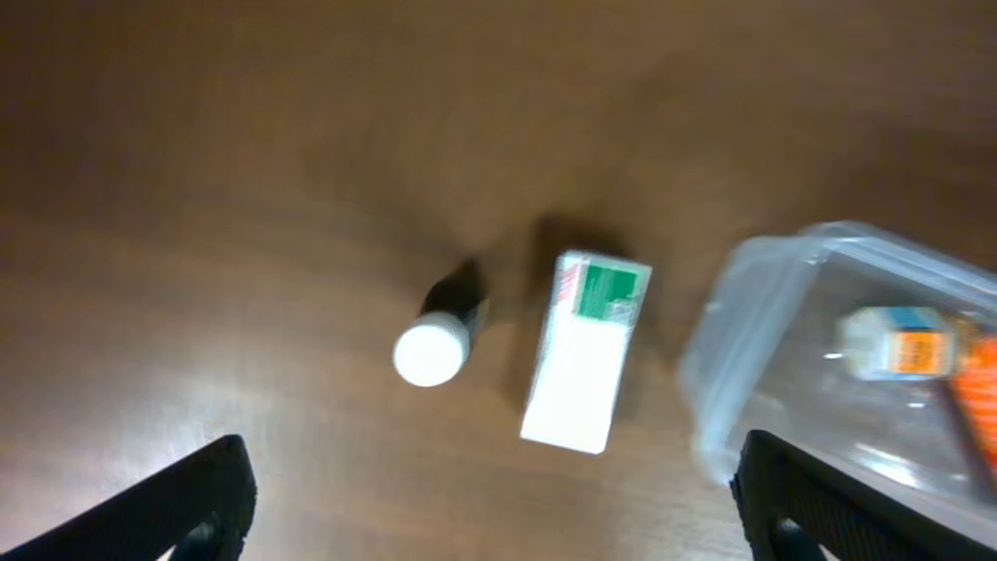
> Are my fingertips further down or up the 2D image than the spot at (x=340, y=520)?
up
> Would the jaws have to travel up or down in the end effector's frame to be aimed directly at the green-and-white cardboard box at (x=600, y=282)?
down
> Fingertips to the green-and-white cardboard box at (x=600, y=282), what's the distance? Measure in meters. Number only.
0.212
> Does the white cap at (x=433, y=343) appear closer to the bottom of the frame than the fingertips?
no
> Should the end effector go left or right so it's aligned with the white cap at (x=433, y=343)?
left
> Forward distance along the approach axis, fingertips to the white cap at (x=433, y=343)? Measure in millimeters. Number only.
119
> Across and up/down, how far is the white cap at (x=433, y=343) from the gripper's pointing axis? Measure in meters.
left 0.029, down 0.051
